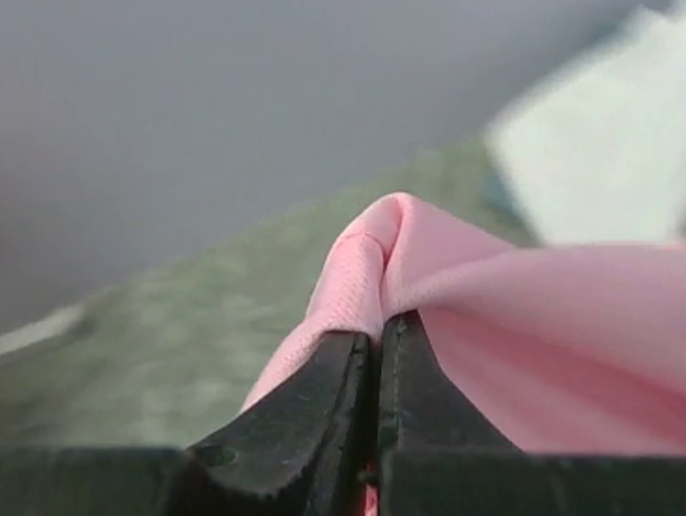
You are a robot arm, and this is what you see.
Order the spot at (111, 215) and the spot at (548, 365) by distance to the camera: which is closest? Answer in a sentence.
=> I'd say the spot at (548, 365).
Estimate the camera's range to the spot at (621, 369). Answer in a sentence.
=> The spot at (621, 369) sits about 163 mm away.
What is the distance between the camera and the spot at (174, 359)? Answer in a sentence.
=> I'd estimate 699 mm.
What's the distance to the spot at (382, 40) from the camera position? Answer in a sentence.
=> I'd say 649 mm.
